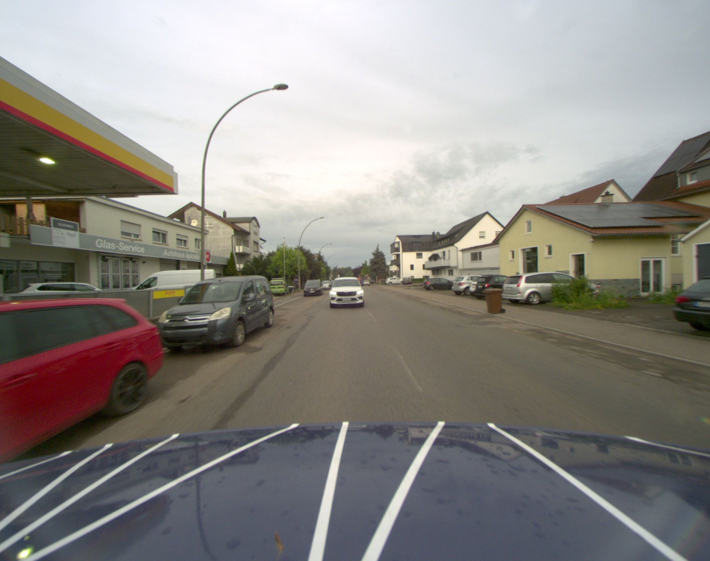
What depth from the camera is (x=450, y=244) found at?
5096 centimetres

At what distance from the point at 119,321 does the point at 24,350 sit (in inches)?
46.2

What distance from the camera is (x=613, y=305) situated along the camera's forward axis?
11.9 metres

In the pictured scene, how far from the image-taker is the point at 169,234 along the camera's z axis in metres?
25.6

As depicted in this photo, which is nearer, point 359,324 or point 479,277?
point 359,324

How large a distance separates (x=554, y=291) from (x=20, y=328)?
16.2 metres

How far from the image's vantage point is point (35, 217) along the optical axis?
49.1ft

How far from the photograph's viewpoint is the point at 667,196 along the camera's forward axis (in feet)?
70.2

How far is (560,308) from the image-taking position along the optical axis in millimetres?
12250

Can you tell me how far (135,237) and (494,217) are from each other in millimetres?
49975

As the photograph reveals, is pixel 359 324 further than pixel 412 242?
No

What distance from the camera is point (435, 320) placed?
10.6 metres

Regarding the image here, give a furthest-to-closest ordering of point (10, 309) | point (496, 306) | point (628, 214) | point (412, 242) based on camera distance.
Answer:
1. point (412, 242)
2. point (628, 214)
3. point (496, 306)
4. point (10, 309)

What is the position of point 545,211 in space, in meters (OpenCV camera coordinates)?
(12.54, -4.58, 19.15)

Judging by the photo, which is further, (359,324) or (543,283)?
(543,283)

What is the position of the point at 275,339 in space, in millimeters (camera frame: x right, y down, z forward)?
(-2270, 1665, 7972)

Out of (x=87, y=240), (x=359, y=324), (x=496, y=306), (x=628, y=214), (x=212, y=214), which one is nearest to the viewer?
(x=359, y=324)

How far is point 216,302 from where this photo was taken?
8229mm

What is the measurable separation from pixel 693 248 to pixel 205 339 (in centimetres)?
1749

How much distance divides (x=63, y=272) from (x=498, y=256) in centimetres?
3575

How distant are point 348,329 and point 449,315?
483 cm

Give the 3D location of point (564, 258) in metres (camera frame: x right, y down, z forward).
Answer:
(12.92, -1.33, 17.93)

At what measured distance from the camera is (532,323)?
391 inches
